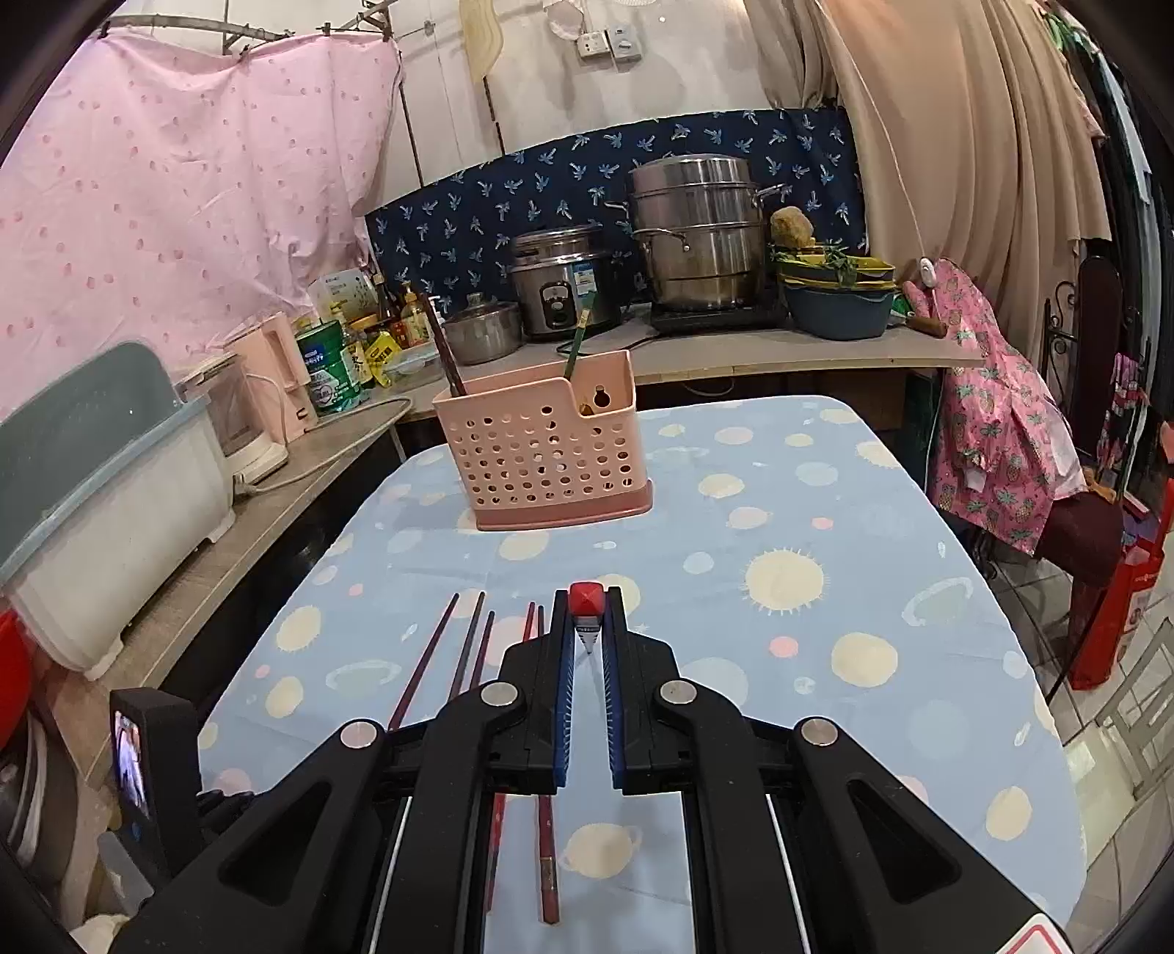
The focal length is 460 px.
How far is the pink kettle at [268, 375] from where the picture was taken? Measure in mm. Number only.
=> 667
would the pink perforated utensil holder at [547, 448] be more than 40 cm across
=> nope
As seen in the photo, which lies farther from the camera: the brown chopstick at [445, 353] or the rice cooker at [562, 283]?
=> rice cooker
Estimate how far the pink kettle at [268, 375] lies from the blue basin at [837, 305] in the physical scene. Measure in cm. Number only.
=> 102.8
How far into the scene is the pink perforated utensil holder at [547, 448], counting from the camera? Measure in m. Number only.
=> 0.406
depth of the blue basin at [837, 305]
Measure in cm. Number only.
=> 65.8
